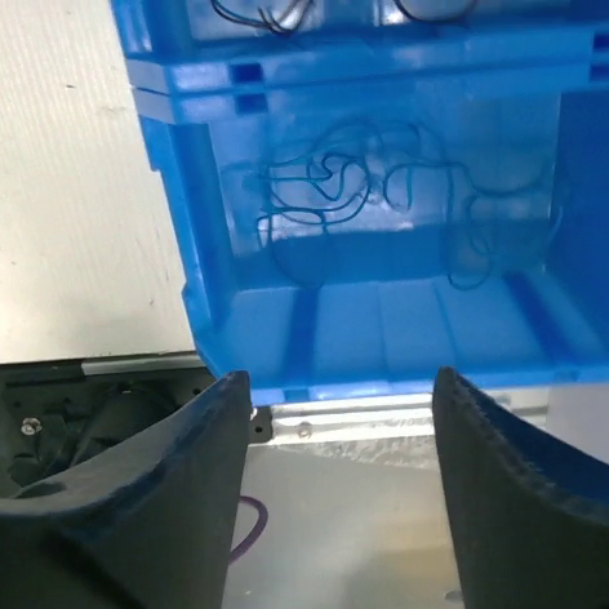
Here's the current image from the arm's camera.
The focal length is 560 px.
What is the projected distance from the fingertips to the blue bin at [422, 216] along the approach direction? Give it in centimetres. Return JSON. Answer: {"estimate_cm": 19.0}
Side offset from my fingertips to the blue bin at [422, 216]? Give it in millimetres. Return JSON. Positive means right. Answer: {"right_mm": 53}
